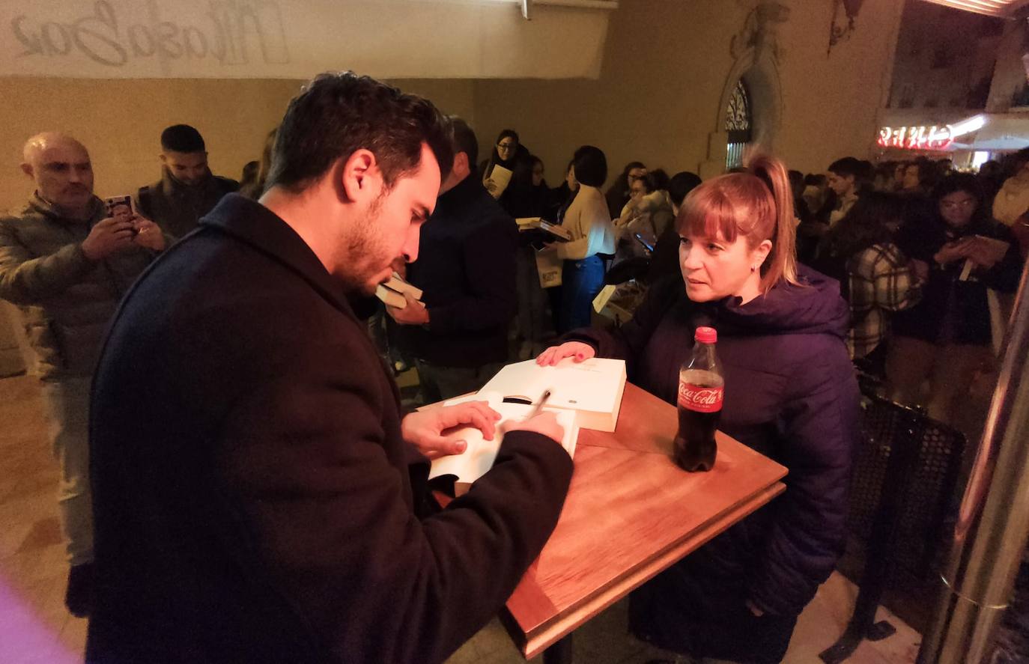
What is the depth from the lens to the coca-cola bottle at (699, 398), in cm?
112.0
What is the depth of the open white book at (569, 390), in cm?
137.7
